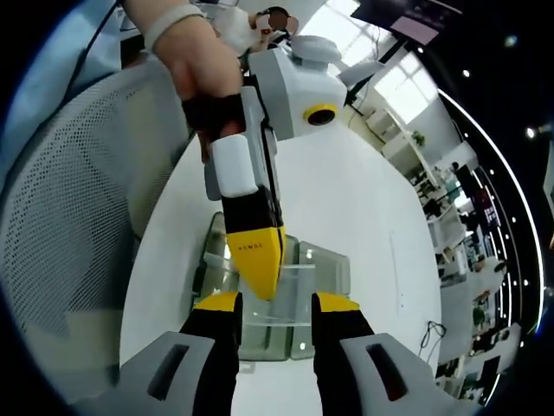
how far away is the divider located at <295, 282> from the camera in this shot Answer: 0.217m
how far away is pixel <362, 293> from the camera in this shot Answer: 0.321m
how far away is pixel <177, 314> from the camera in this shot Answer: 0.166m
